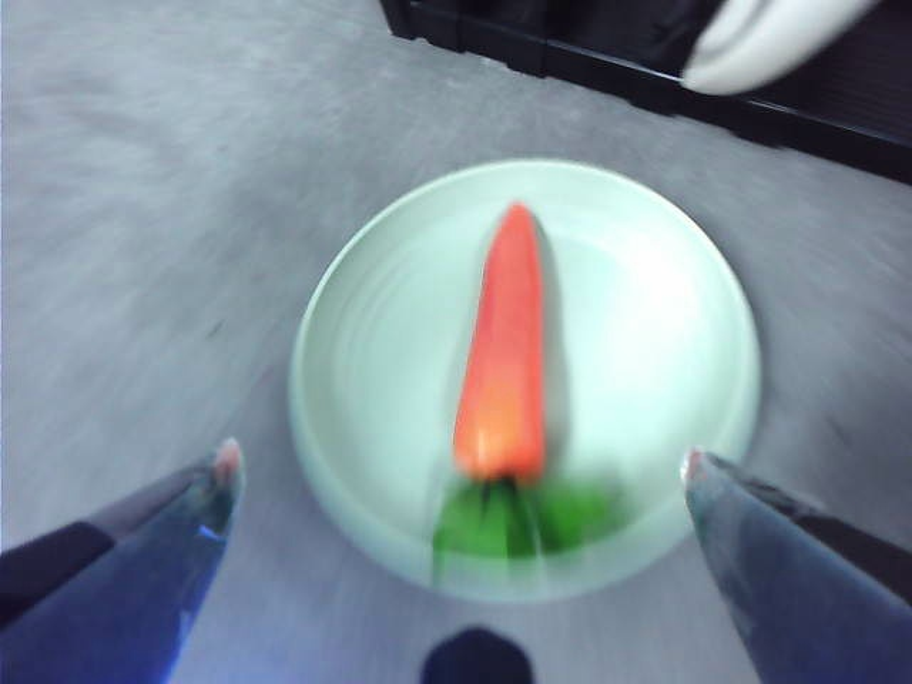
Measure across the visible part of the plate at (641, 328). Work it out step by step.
Actual size ~ 20.2 cm
Edge pixels: (388, 568), (656, 192)
Size in pixels = sqrt((656 - 388)**2 + (568 - 192)**2) = 462 px
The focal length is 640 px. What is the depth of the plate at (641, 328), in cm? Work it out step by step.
Depth = focal length * actual size / size in pixels = 640 * 20.2 / 462 = 28.0 cm
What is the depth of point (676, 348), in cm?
28.1
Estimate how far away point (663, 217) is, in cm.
28.5
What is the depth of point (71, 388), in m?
0.34
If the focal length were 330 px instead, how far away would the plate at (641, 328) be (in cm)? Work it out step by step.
Depth = focal length * actual size / size in pixels = 330 * 20.2 / 462 = 14.4 cm
